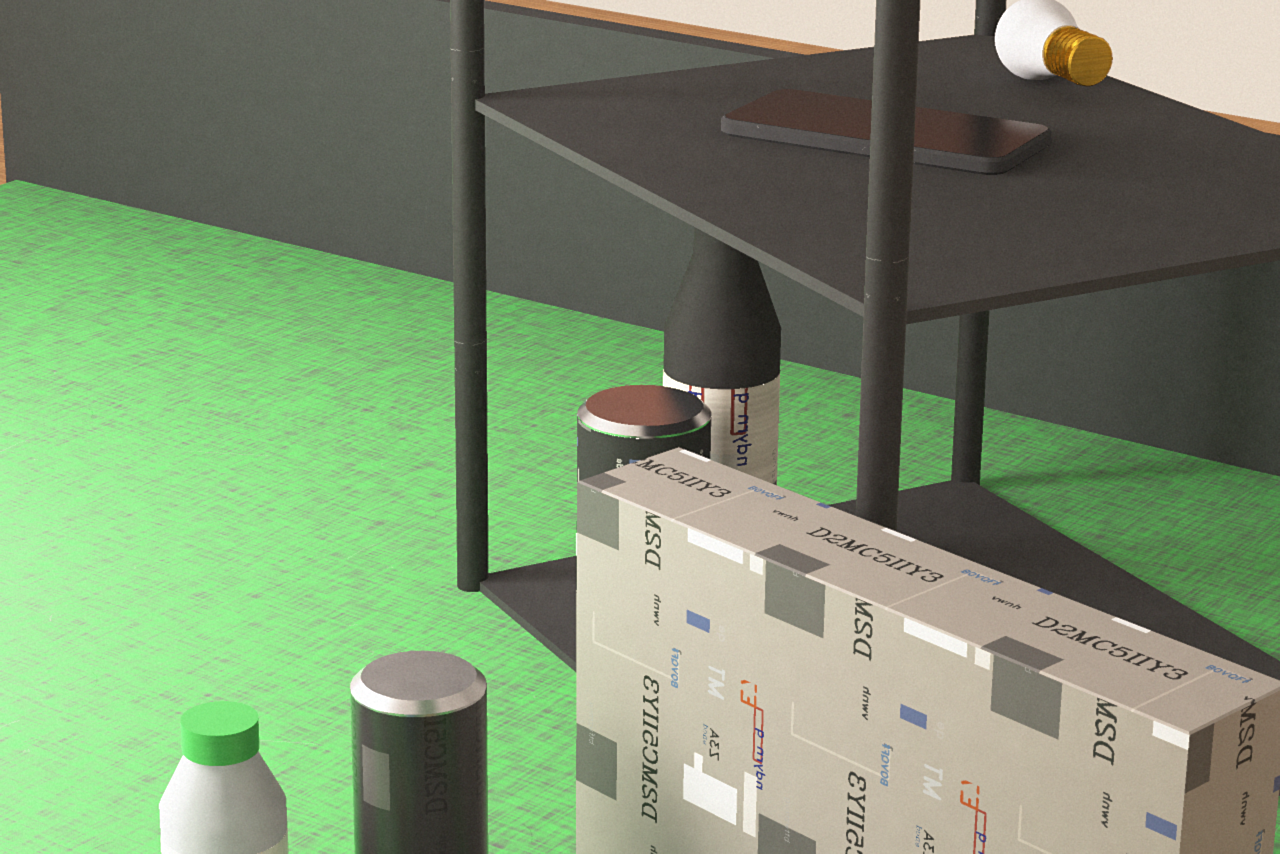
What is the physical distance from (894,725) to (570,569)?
0.51 metres

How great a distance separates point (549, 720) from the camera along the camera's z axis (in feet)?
4.63

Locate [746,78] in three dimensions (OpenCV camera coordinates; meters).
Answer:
(0.054, -0.177, 1.505)

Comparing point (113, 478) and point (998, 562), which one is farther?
point (113, 478)

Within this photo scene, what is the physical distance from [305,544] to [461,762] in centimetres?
48.7

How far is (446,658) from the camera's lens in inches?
45.80

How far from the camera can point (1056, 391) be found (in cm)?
178.9

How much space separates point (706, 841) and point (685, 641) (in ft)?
0.27

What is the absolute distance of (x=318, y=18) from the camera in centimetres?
204.5

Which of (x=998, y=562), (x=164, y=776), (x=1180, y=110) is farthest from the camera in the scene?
(x=998, y=562)

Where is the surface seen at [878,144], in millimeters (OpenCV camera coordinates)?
(91, -107, 1123)

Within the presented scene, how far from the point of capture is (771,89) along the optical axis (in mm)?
1484

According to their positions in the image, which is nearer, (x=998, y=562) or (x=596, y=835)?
(x=596, y=835)

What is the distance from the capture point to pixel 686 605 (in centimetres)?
114.9

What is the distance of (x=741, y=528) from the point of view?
1135mm

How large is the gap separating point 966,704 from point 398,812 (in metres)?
0.23

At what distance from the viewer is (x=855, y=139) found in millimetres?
1368
